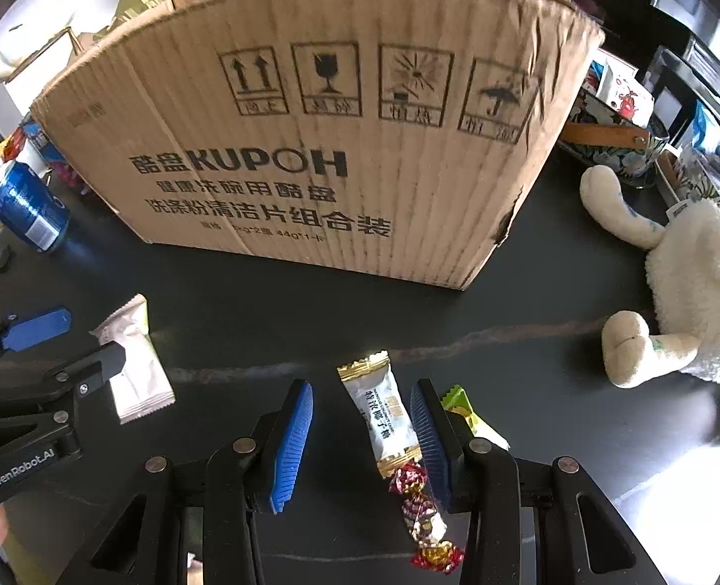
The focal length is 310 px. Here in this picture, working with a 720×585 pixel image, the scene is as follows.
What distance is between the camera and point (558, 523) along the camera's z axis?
46 mm

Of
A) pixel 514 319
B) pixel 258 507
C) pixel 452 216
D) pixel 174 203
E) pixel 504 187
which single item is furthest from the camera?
pixel 514 319

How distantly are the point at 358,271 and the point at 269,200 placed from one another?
6.9 centimetres

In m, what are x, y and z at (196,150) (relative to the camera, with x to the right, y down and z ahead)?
(-0.063, -0.055, 0.097)

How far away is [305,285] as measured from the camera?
17.8cm

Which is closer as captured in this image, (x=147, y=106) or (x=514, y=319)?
(x=147, y=106)

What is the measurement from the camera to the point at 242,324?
0.170 meters

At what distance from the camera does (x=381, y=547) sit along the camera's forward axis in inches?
4.59

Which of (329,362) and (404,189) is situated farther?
(329,362)

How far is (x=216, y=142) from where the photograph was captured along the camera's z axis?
9.2cm

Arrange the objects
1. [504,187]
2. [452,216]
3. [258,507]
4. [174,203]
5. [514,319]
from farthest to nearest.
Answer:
[514,319] > [174,203] > [452,216] > [504,187] > [258,507]

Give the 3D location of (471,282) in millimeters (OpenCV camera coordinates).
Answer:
(66, -6, 175)

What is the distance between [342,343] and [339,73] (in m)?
0.130

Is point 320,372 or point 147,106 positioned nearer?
point 147,106

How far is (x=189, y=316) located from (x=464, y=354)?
6.54 inches

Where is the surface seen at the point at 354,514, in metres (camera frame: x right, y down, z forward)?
(-0.003, 0.111, 0.125)

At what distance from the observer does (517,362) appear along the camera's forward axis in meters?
0.154

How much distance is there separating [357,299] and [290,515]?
0.125 meters

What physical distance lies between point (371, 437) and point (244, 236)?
124 mm

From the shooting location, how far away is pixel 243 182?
0.373 feet

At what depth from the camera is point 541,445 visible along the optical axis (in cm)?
13.3

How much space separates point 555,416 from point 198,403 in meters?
0.205

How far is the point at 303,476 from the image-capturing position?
0.135 metres
